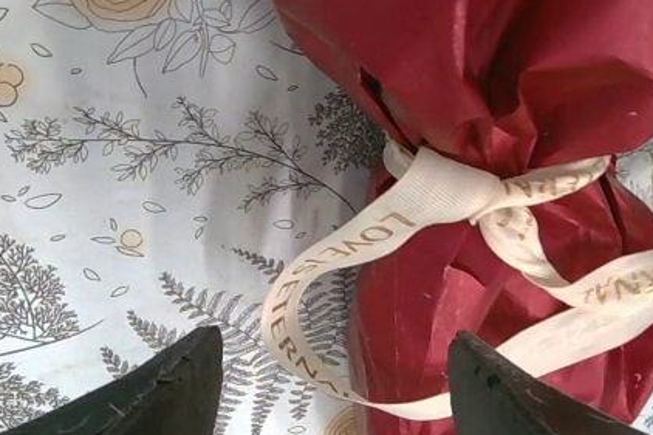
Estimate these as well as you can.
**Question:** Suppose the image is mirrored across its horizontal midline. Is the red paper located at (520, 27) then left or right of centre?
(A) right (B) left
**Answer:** A

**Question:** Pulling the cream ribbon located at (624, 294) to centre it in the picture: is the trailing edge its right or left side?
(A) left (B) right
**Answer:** B

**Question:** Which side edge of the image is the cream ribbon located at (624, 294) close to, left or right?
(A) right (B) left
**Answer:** A

